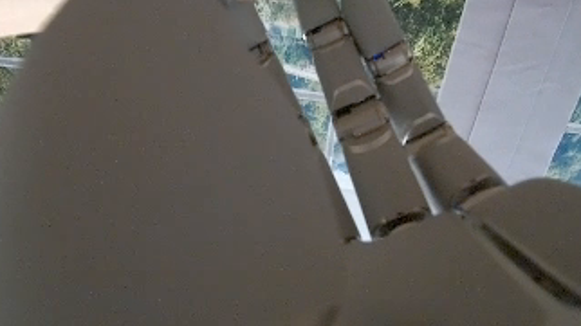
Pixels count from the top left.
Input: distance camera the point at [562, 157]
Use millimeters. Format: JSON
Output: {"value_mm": 515}
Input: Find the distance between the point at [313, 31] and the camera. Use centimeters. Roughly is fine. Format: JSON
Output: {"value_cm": 14}
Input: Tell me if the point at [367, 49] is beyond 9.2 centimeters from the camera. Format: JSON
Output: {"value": true}
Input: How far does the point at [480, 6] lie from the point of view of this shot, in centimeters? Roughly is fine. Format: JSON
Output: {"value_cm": 43}
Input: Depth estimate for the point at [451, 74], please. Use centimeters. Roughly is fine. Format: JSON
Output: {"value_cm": 47}
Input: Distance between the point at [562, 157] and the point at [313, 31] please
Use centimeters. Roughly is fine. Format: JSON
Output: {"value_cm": 49}
